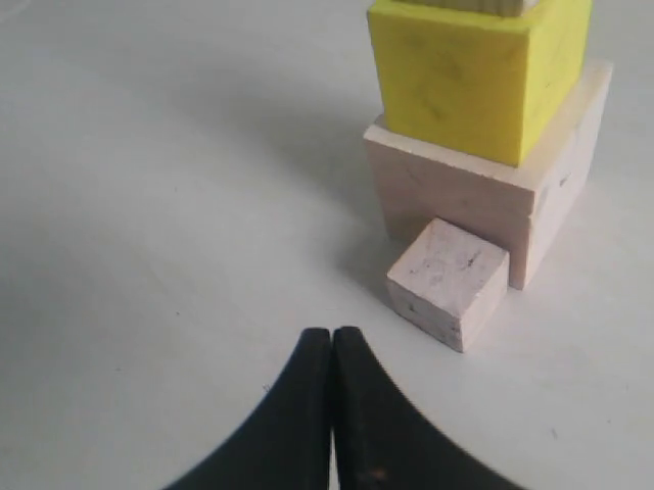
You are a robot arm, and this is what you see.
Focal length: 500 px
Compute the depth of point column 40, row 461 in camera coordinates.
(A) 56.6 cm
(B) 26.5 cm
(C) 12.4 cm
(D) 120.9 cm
B
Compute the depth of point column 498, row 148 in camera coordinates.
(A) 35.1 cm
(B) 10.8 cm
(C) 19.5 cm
C
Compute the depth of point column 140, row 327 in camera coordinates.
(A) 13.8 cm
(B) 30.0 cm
B
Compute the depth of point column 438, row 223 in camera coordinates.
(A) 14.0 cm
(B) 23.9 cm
B
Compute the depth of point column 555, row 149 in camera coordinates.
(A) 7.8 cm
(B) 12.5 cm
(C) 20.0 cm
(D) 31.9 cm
C
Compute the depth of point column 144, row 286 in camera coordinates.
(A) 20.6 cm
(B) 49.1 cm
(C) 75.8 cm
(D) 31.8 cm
D
